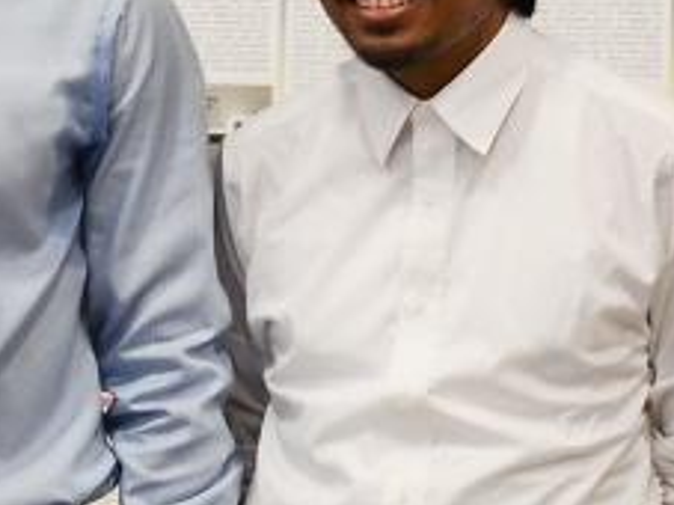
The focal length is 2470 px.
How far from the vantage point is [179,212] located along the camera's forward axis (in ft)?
7.10

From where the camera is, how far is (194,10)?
9.40 ft

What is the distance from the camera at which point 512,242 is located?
209 cm

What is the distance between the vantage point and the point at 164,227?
2155 millimetres

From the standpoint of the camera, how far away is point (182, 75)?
2221 mm

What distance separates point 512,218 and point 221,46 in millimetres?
832

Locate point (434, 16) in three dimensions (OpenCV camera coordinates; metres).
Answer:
(0.08, -0.20, 2.09)

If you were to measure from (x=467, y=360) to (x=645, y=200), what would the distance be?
206 millimetres

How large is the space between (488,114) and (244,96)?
77 cm

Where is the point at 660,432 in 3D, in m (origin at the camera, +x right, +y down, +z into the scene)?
(0.27, 0.15, 2.19)

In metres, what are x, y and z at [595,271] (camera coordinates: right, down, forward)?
(0.21, 0.02, 2.09)

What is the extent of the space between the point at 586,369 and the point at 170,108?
0.43m

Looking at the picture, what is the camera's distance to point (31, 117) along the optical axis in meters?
2.14

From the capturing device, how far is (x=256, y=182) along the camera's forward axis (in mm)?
2217

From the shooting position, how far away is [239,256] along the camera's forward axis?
2235mm

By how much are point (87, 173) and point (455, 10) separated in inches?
14.1

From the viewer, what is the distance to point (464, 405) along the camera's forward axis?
81.0 inches
